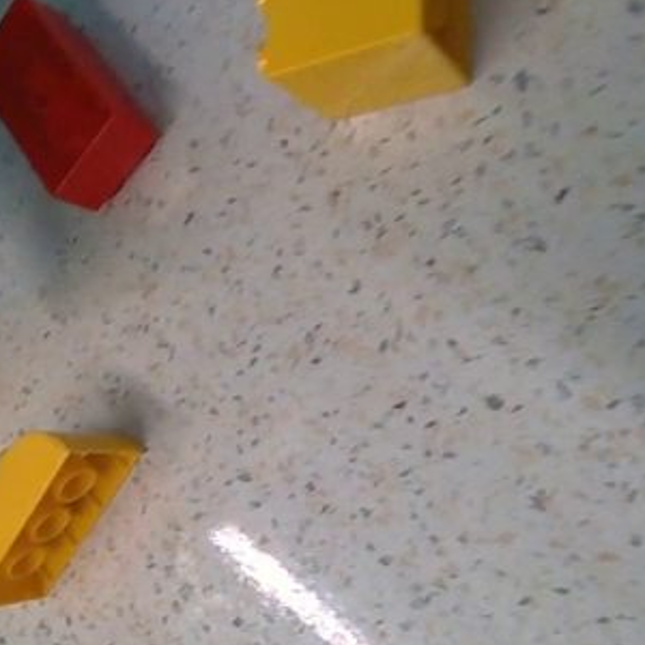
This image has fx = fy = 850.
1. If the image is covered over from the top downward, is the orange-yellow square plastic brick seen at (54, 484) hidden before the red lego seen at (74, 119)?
no
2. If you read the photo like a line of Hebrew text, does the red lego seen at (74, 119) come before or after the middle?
after
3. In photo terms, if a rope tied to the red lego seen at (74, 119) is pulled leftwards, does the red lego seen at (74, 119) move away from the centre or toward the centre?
away from the centre
